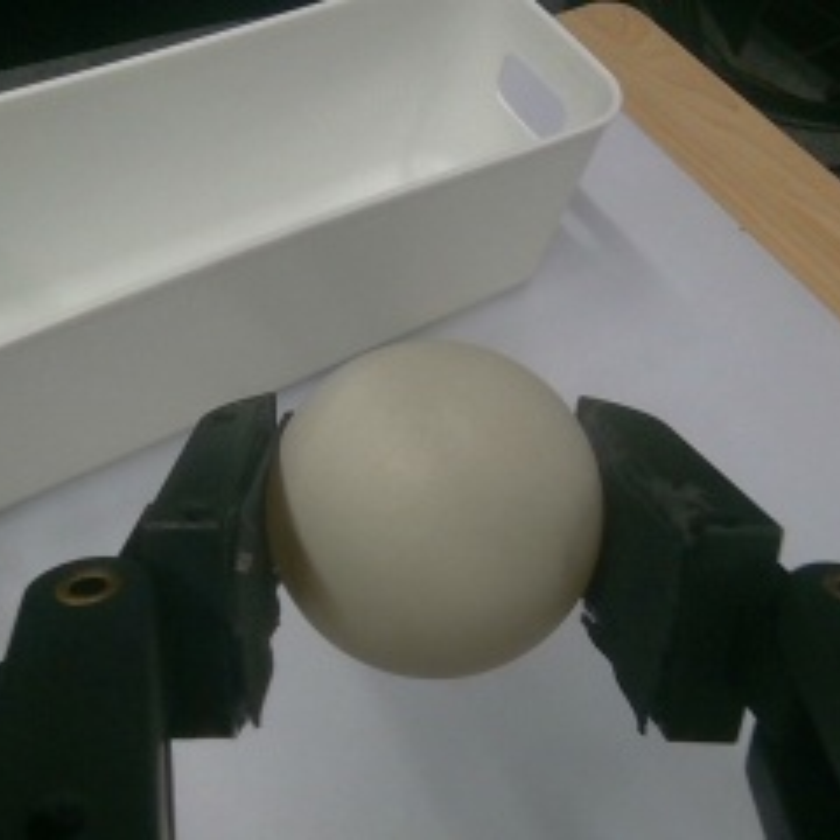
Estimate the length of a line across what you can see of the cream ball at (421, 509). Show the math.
True size ≈ 3.8 cm
Opposite edges: (274, 509), (600, 509)
Apparent size = 600 - 274 = 326 px
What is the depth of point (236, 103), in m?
0.29
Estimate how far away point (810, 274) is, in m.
0.38
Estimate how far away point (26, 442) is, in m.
0.24
